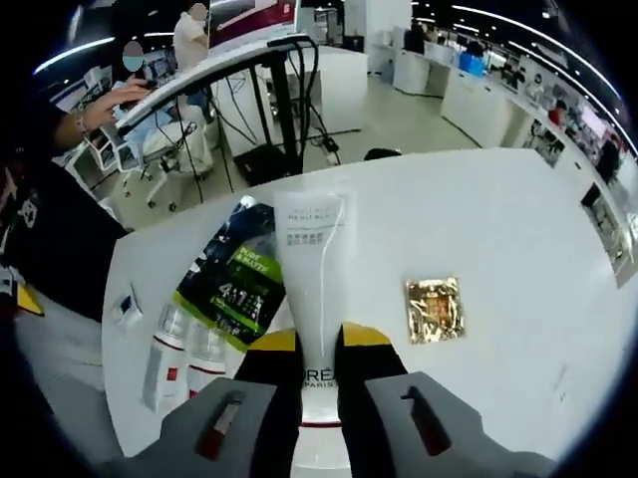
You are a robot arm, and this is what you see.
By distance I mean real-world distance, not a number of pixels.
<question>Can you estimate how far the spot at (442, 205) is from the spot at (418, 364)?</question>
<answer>Around 20.5cm</answer>
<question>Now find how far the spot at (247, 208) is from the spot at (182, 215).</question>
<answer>Around 11.1cm</answer>
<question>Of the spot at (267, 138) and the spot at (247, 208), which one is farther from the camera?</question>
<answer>The spot at (267, 138)</answer>
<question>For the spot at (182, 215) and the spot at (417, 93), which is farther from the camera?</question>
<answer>The spot at (417, 93)</answer>
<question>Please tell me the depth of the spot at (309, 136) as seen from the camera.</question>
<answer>Around 172.7cm</answer>
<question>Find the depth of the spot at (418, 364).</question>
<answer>Around 14.9cm</answer>
